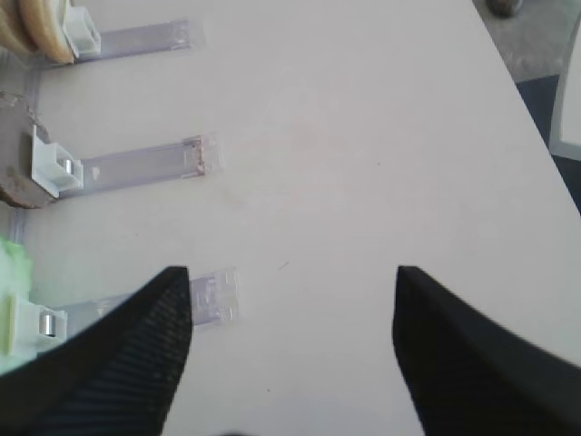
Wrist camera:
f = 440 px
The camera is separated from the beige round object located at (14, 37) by 37.5 centimetres.
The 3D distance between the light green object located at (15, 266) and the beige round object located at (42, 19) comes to 21.0 centimetres.
